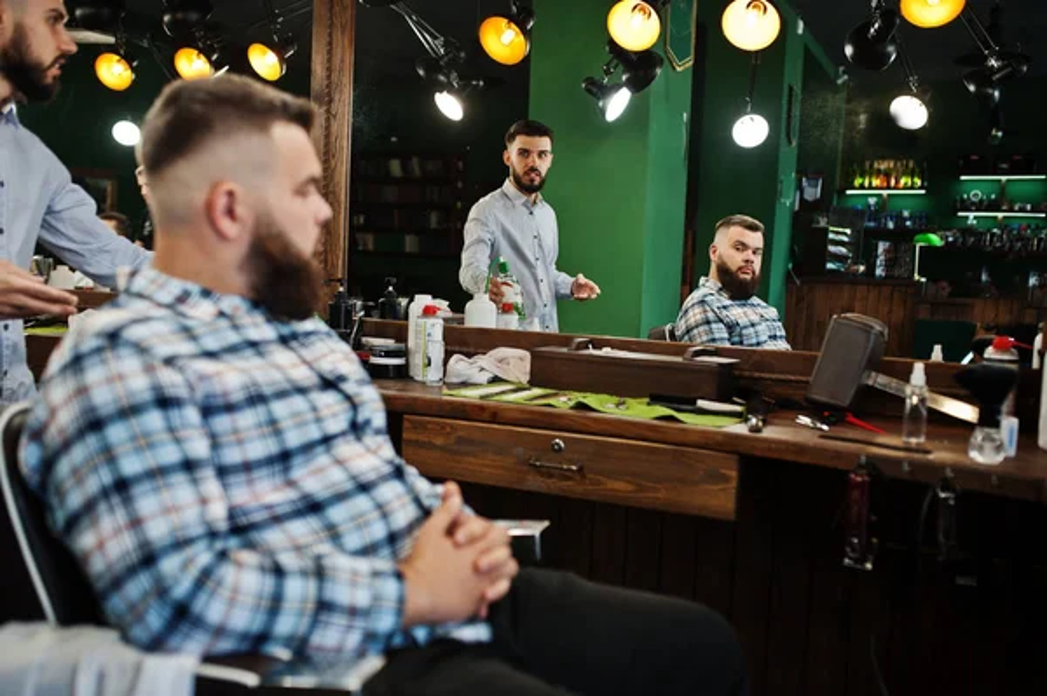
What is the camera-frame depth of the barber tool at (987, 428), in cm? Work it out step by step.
Edges: (989, 363), (975, 461)
Actual size across the view ≈ 21.6 cm
Size in pixels = sqrt((989 - 975)^2 + (461 - 363)^2) = 99 px
Focal length ≈ 840 px
Depth = focal length * actual size / size in pixels = 840 * 21.6 / 99 = 183.3 cm
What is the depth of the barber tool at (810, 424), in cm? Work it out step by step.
Edges: (795, 417), (830, 428)
Actual size across the view ≈ 8.8 cm
Size in pixels = sqrt((830 - 795)^2 + (428 - 417)^2) = 37 px
Depth = focal length * actual size / size in pixels = 840 * 8.8 / 37 = 199.8 cm
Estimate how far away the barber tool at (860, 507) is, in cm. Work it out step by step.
Edges: (863, 457), (857, 569)
Actual size across the view ≈ 23.4 cm
Size in pixels = sqrt((863 - 857)^2 + (569 - 457)^2) = 112 px
Depth = focal length * actual size / size in pixels = 840 * 23.4 / 112 = 175.5 cm
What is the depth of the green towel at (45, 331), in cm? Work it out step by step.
Edges: (24, 330), (67, 330)
Actual size across the view ≈ 16.5 cm
Size in pixels = 67 - 24 = 43 px
Depth = focal length * actual size / size in pixels = 840 * 16.5 / 43 = 322.3 cm
